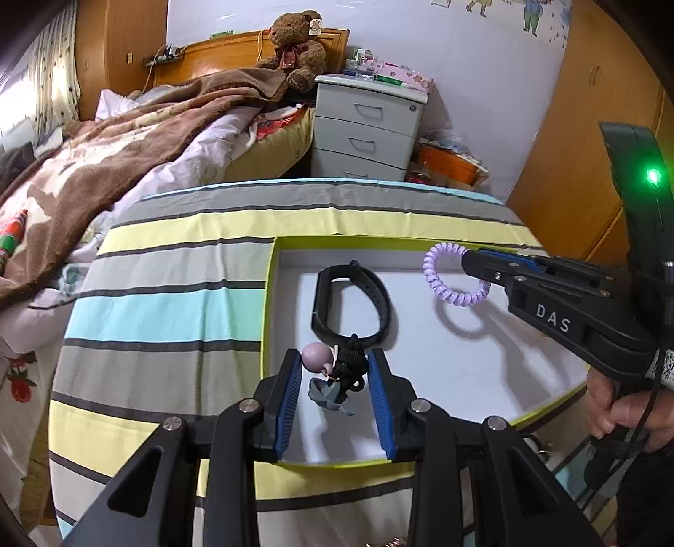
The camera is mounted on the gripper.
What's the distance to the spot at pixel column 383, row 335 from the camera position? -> 16.5 cm.
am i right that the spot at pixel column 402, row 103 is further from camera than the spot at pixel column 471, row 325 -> Yes.
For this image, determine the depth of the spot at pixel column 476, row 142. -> 102.3 cm.
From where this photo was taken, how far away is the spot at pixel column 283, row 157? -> 78.8 cm.
